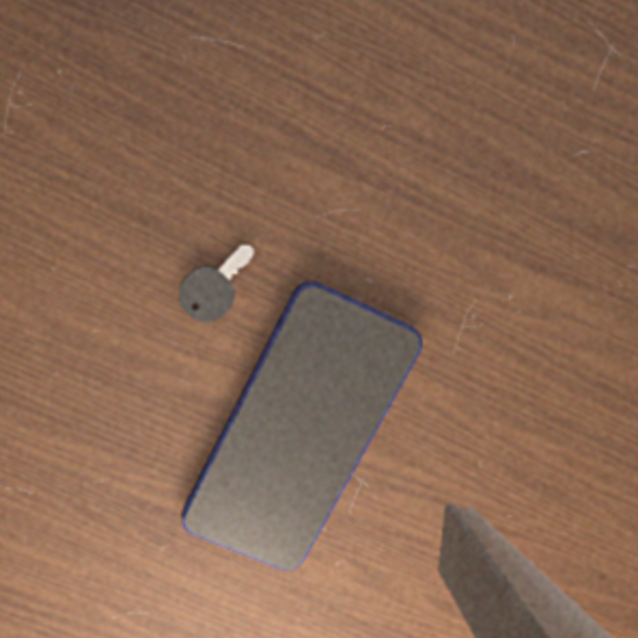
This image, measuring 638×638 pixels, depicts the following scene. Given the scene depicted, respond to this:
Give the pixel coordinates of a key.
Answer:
(212,287)

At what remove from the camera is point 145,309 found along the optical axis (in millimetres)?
310

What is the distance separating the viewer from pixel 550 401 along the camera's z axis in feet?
1.212

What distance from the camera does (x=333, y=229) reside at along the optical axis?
319 millimetres

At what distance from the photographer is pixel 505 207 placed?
0.335 meters

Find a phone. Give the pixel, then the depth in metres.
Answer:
(300,425), 0.335 metres

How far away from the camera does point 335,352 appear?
328 mm
